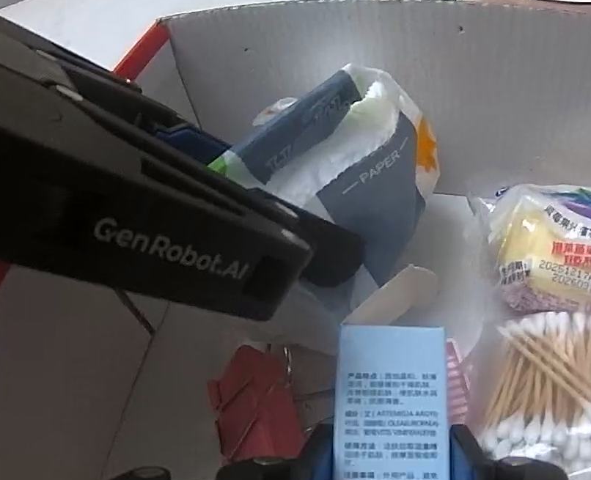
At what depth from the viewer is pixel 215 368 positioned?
219mm

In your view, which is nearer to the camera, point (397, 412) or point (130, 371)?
point (397, 412)

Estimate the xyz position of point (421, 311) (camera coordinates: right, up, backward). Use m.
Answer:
(0.051, -0.029, -0.216)

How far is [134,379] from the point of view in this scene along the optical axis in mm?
228

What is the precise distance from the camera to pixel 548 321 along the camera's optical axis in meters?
0.171

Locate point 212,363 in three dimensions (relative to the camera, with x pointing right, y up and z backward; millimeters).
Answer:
(-36, -50, -222)

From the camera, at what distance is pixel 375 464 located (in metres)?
0.112

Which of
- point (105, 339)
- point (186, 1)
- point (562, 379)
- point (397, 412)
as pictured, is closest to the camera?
point (397, 412)

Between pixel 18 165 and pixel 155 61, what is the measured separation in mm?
169

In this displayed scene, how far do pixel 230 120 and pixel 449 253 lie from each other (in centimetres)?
12.5

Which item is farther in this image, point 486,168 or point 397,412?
point 486,168

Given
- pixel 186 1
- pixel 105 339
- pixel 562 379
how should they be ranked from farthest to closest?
pixel 186 1
pixel 105 339
pixel 562 379

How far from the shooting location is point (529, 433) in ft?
0.493

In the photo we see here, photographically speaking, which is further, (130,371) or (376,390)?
(130,371)

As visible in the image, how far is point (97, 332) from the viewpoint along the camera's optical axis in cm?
20.5

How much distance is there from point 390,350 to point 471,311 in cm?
9.5

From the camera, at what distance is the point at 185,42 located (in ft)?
0.787

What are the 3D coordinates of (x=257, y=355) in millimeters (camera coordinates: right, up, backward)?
(-16, -44, -208)

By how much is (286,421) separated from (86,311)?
8.8 cm

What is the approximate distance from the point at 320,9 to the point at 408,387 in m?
0.160

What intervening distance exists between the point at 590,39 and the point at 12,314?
22.7 centimetres

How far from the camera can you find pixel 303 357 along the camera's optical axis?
201 mm

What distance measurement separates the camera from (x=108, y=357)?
21.2 centimetres
